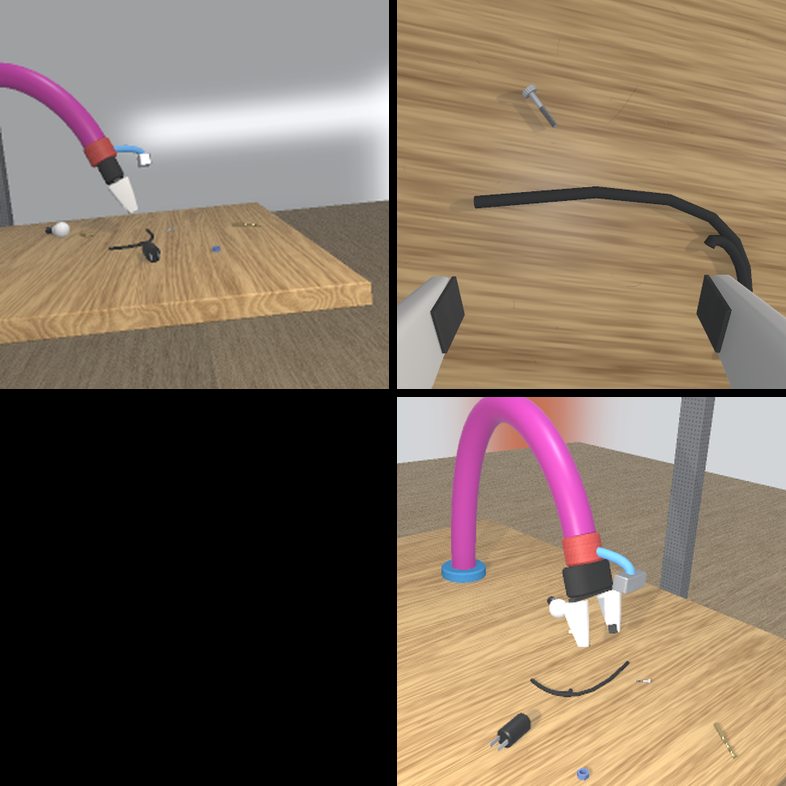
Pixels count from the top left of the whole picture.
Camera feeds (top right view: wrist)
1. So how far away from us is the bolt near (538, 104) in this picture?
Depth: 13.2 cm.
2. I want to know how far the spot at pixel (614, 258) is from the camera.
Around 14.6 cm.
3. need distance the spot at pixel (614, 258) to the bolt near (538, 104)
Approximately 8.6 cm.
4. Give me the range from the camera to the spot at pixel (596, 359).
Depth: 14.5 cm.
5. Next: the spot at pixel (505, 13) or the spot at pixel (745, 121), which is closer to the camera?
The nearer one is the spot at pixel (505, 13).
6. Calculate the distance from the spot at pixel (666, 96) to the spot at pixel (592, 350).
I'd say 13.8 cm.
